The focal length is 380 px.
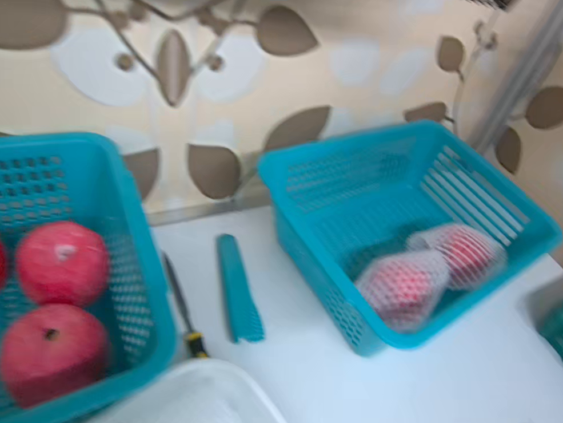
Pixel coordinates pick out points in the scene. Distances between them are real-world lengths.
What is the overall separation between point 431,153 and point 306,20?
29.7 centimetres

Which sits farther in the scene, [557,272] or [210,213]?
[557,272]

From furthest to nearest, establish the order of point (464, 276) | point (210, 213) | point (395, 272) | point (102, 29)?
point (210, 213) → point (464, 276) → point (395, 272) → point (102, 29)

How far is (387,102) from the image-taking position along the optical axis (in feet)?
1.869

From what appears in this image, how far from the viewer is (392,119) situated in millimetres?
600

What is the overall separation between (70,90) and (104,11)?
0.252 ft

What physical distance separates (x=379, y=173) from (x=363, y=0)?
22.9cm

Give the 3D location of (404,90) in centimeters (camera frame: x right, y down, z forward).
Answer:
(19.0, -17.0, 57.1)

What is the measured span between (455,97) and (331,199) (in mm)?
289

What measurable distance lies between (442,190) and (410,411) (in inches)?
13.60

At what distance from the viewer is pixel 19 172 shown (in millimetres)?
394

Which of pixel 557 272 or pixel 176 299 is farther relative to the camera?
pixel 557 272

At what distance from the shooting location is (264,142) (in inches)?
20.56

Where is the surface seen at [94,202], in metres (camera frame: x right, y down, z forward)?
(-0.193, -0.008, 0.429)

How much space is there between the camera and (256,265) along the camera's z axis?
1.533 feet

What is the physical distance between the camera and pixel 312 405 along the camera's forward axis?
14.39 inches

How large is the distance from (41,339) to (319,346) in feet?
0.814

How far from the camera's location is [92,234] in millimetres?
372

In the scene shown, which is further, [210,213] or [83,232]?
[210,213]

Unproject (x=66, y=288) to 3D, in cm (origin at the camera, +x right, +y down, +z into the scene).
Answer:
(-17.9, 6.2, 34.4)

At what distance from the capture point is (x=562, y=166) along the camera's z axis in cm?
62.7

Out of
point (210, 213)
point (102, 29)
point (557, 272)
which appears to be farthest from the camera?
point (557, 272)

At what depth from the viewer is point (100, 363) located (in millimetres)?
315
